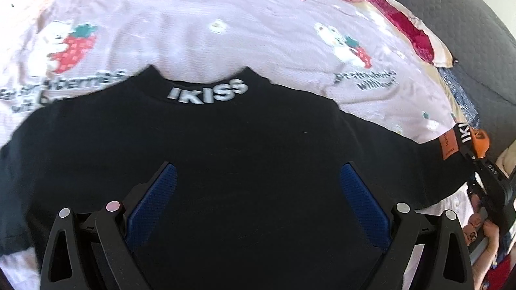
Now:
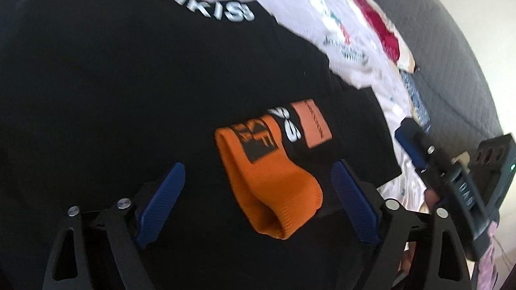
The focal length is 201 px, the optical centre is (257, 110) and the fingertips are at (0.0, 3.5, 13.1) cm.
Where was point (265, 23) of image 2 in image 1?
[259, 88]
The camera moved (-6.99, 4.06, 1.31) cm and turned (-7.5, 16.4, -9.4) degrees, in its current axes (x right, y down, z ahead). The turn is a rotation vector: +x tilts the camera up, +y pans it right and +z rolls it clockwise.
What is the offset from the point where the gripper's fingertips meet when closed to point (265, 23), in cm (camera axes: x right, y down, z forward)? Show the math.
Same point in image 1: (259, 88)
Lens distortion: small
Corrected for the turn = (259, 88) rotated by (7.5, -16.4, 9.4) degrees = (206, 55)
Disparity in x = 206 - 265 = -59 px
Pixels from centre = 206 - 257 = -51 px
Depth = (focal length * move right - pixels from centre * move ahead) / disparity = (201 * (-6.99) - (-51) * 1.31) / (-59) = (-1404.99 - (-66.81)) / (-59) = -1338.18 / (-59) = 22.7 cm
Right of the camera ~ 1.0 cm
Down from the camera ~ -10.5 cm
From the fingertips = (right, down, depth) - fingertips = (1.0, -10.5, 22.7) - (0.0, 3.5, 13.1) = (1.0, -14.0, 9.6) cm
Between the fingers? no
